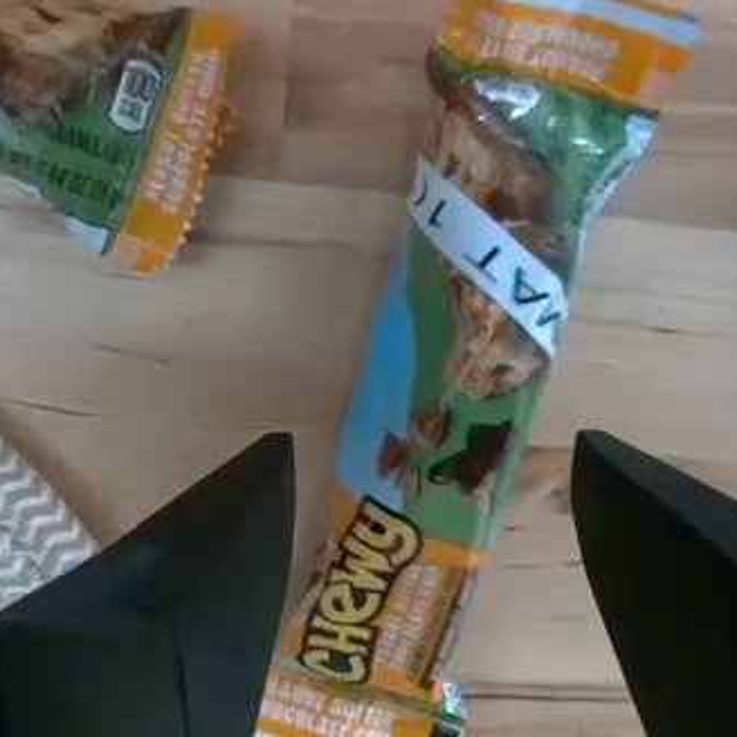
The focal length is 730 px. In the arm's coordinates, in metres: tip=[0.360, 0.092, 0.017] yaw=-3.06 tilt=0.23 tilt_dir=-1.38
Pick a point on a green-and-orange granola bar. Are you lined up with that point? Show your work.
Green-and-orange granola bar: at (488, 356)
Where the gripper would land: (437, 439)
Gap right in the image ≈ 0.008 m
Gap up in the image ≈ 0.014 m
Image right, in the arm's axes = (cos(yaw), sin(yaw)) = (cos(-3.06), sin(-3.06)) = (-0.997, -0.082)
Image up, in the arm's axes = (-sin(yaw), cos(yaw)) = (0.082, -0.997)
Move = gap right × image right + gap up × image up = 0.008 × (-0.997, -0.082) + 0.014 × (0.082, -0.997) = (-0.007, -0.015) m
Target = tip + move = (0.360, 0.092) + (-0.007, -0.015) = (0.353, 0.077) m
Distance to move = √((-0.007)² + (-0.015)²) = 0.017 m
Lined up (within 0.02 m)? 0.017 < 0.02, so yes
